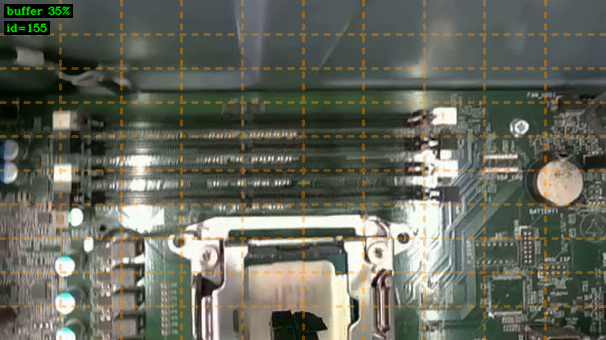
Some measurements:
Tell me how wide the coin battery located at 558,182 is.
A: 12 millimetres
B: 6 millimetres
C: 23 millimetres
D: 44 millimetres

C: 23 millimetres

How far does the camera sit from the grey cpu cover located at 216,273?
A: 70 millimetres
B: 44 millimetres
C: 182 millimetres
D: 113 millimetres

C: 182 millimetres

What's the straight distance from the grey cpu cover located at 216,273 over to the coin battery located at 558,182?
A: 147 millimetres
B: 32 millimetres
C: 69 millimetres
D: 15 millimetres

A: 147 millimetres

